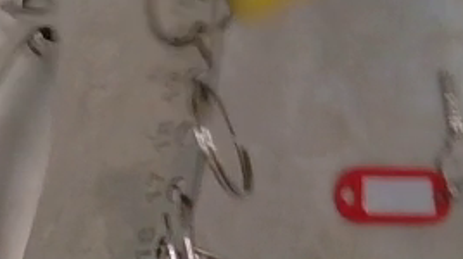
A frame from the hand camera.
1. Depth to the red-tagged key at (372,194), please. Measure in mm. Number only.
262
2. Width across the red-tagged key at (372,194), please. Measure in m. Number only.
0.021
